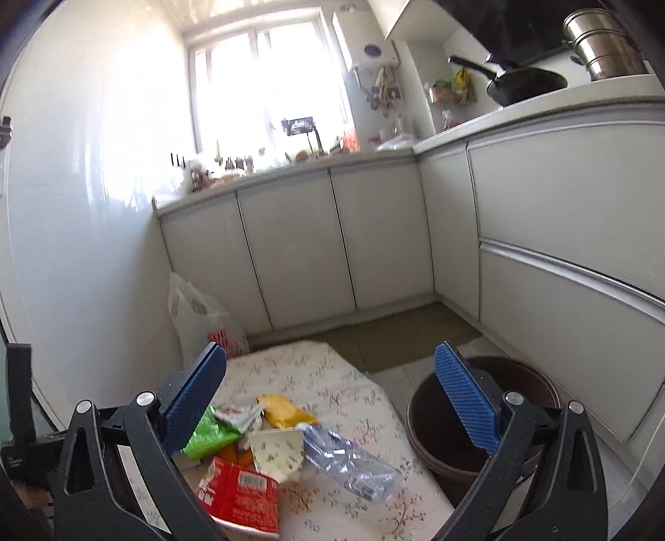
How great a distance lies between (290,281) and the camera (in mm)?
1117

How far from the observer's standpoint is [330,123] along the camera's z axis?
5.033 feet

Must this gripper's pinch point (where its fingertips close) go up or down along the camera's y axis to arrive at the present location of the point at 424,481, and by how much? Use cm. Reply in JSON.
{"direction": "down", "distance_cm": 23.7}

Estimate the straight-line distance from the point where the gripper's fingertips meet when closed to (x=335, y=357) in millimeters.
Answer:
487

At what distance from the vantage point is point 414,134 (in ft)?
4.67

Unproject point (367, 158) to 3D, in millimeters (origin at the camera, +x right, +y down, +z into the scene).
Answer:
(144, -481, 1010)

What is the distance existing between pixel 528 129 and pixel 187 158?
5.629 feet

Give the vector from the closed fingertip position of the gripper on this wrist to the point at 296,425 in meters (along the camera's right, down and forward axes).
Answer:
(-0.061, 0.211, 0.231)

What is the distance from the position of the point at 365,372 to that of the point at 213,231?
849mm

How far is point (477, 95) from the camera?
1042 mm

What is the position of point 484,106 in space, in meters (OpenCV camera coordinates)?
(0.848, -0.923, 1.026)

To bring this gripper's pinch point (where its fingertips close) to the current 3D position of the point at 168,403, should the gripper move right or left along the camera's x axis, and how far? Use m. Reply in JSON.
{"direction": "left", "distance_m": 0.056}

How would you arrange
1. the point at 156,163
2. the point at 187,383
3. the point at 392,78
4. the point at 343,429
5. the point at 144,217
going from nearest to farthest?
the point at 187,383 → the point at 343,429 → the point at 144,217 → the point at 156,163 → the point at 392,78

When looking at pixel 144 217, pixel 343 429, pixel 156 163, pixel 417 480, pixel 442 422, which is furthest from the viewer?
pixel 156 163

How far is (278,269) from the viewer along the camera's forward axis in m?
1.10

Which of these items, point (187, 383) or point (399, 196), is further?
point (399, 196)

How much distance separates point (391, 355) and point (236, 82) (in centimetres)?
200.3

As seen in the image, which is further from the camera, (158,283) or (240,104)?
(240,104)

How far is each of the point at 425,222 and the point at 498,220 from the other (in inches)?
19.71

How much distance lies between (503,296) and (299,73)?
6.073 feet

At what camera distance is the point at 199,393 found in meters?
0.08

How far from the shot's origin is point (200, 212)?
0.99 meters

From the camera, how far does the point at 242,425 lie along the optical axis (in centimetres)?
34.2

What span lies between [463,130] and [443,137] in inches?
4.76

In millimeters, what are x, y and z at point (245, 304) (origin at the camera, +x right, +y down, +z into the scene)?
(-398, 150, 1117)

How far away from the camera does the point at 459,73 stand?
1.06 m
